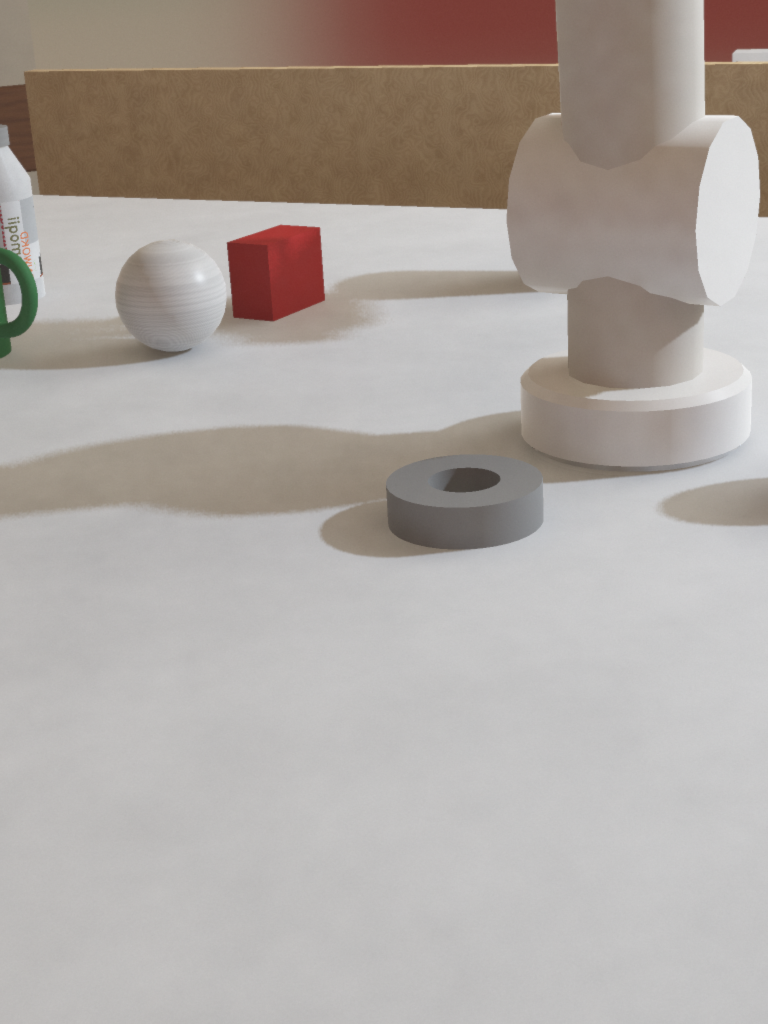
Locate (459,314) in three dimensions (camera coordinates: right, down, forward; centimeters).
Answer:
(5.0, -13.1, 106.1)

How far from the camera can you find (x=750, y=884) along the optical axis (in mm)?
437

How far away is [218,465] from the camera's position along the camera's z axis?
796 millimetres

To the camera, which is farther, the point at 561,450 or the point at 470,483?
the point at 561,450

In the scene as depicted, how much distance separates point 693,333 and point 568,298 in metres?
0.062

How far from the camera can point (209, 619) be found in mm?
622

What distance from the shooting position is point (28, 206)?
1153mm

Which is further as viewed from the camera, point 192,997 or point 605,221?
point 605,221

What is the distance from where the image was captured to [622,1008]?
0.391 metres

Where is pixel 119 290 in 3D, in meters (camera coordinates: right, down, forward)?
(-0.163, -0.137, 0.984)

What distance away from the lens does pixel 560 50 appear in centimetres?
72.4

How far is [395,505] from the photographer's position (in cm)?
68.7

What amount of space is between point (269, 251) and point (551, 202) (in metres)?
0.354

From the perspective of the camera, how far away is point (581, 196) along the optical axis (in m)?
0.730

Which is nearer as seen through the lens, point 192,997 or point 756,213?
point 192,997

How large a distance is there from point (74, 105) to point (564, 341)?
0.978 meters

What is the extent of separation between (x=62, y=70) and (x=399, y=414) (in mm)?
1078
